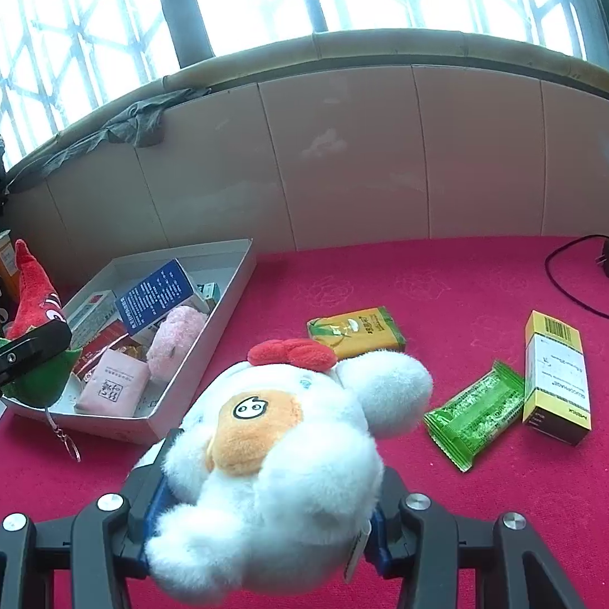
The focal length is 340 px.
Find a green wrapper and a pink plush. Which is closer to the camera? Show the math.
Green wrapper: pixel (474, 415), depth ≈ 20.5 cm
Pink plush: pixel (178, 340), depth ≈ 29.2 cm
Depths: 20.5 < 29.2
Closer to the camera: green wrapper
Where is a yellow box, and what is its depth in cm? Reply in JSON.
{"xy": [557, 376], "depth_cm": 18.3}
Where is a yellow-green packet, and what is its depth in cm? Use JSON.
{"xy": [357, 330], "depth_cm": 27.6}
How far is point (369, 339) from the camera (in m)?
0.267
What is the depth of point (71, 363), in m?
0.177
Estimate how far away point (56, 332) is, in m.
0.162
